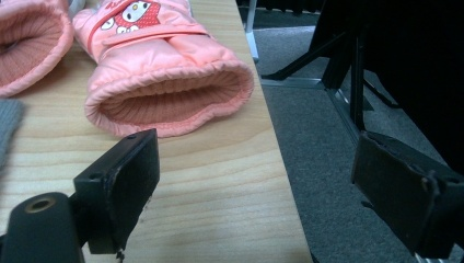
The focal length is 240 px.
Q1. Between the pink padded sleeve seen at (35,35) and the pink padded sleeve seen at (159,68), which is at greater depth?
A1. The pink padded sleeve seen at (35,35).

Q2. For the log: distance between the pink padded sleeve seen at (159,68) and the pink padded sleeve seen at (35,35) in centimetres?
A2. Roughly 10.9 cm.

